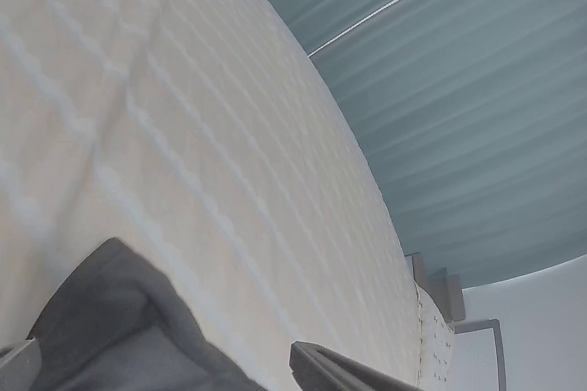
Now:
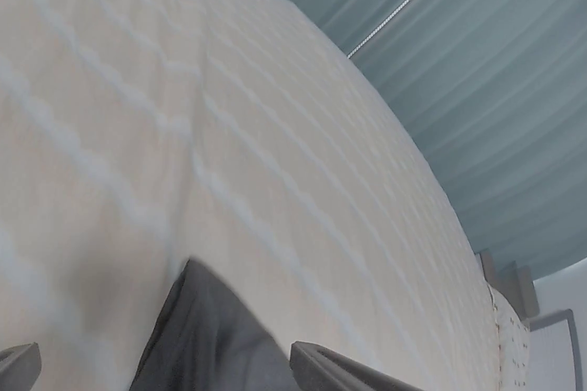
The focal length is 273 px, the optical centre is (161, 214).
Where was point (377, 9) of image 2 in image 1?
[346, 15]
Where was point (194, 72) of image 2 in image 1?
[144, 35]
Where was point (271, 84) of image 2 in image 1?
[212, 57]
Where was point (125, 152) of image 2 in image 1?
[74, 81]
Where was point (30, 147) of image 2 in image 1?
[4, 67]
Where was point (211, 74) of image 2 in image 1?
[158, 39]
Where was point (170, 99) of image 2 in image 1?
[118, 51]
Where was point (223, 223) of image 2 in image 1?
[141, 144]
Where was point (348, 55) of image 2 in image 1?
[310, 53]
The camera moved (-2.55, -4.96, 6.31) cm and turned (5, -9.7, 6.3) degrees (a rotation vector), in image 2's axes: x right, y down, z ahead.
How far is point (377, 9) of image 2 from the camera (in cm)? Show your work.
In image 1: (346, 15)
Lens distortion: too large to triangulate
Estimated depth ≈ 76.7 cm
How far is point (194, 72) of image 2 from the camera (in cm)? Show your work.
In image 1: (144, 35)
Lens distortion: too large to triangulate
Estimated depth ≈ 25.7 cm
